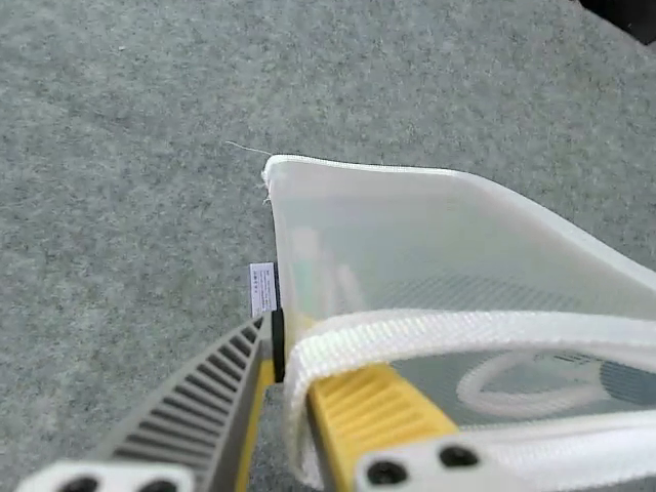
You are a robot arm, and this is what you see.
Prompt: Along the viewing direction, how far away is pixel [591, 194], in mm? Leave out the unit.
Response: 392

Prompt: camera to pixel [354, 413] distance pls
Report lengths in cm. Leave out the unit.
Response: 9.3

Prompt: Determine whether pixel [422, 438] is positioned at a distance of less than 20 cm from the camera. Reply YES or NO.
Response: YES

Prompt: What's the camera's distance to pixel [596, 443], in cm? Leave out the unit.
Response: 10.1

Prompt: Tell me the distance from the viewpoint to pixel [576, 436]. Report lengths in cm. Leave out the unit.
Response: 10.3

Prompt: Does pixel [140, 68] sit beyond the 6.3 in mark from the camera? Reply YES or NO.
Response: YES

